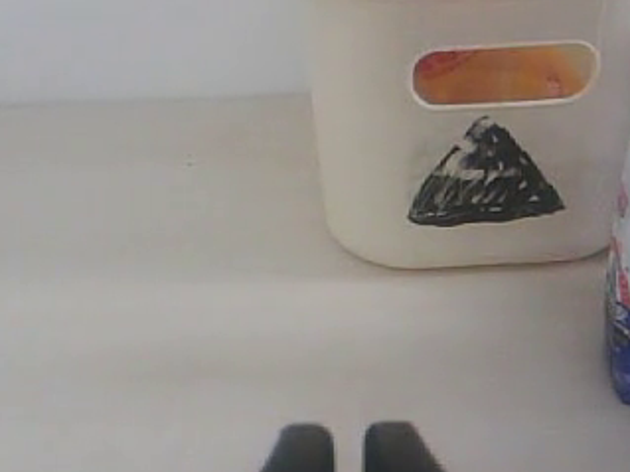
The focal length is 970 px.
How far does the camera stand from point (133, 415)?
0.407m

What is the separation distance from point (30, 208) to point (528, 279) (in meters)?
0.288

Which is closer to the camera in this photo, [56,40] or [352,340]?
[352,340]

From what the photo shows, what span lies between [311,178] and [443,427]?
23.0 centimetres

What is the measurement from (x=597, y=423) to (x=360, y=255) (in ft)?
0.503

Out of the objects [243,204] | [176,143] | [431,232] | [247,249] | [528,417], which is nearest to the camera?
[528,417]

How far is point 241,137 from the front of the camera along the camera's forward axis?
63.8 cm

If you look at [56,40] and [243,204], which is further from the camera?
[56,40]

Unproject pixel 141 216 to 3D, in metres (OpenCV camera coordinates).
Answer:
(-0.098, -0.011, 0.555)

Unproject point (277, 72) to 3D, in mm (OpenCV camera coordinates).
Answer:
(-26, -115, 686)

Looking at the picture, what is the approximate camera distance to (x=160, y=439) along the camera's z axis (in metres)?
0.393

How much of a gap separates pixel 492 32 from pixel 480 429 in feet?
0.533

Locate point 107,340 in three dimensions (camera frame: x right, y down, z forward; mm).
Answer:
(-96, 49, 454)

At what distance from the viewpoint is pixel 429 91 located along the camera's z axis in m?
0.459

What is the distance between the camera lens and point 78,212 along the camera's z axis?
56.2cm

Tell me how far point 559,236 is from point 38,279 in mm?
263

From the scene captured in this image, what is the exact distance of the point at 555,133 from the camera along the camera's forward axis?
43.2 centimetres

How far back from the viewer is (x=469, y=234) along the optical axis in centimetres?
46.7

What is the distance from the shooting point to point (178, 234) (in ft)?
1.757

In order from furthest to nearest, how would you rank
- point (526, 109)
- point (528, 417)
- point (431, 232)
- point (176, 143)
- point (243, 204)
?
point (176, 143) > point (243, 204) > point (431, 232) > point (526, 109) > point (528, 417)

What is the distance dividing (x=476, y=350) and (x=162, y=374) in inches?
5.50

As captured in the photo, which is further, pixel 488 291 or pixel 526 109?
pixel 488 291

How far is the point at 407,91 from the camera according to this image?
0.424m
